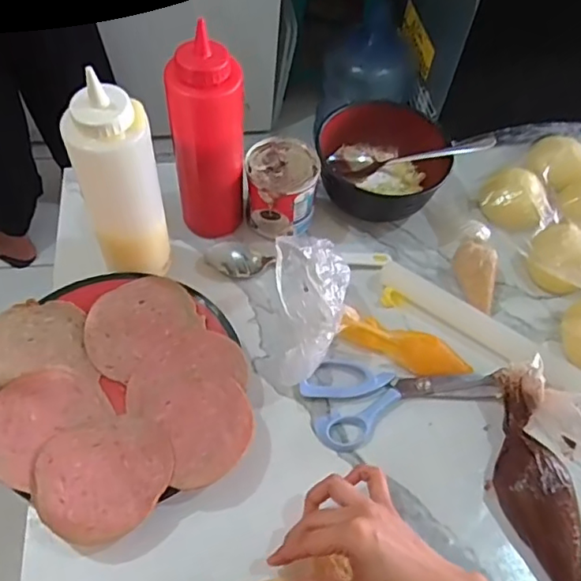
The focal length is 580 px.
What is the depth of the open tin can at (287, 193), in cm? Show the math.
Edge pixels: (274, 136), (274, 238)
Physical size ≈ 10.5 cm
Size in the image = 238 - 136 = 102 px
Distance from the camera = focal length × physical size / size in the image = 580 × 10.5 / 102 = 59.7 cm
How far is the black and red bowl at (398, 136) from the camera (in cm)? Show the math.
Edge pixels: (319, 159), (453, 159)
Physical size ≈ 15.0 cm
Size in the image = 453 - 319 = 134 px
Distance from the camera = focal length × physical size / size in the image = 580 × 15.0 / 134 = 64.9 cm
